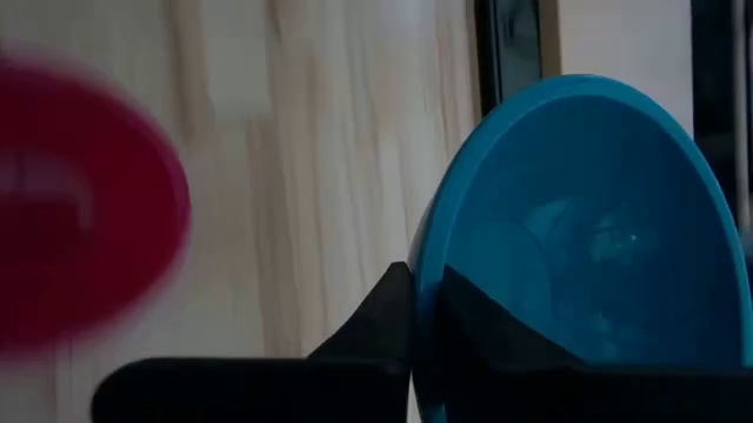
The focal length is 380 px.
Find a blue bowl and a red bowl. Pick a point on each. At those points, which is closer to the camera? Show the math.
Blue bowl: pixel (579, 217), depth ≈ 15.1 cm
Red bowl: pixel (95, 205), depth ≈ 18.9 cm
Compare the depths: 15.1 < 18.9
Closer to the camera: blue bowl
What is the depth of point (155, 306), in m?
0.215
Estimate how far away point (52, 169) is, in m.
0.182
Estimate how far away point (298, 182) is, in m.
0.276
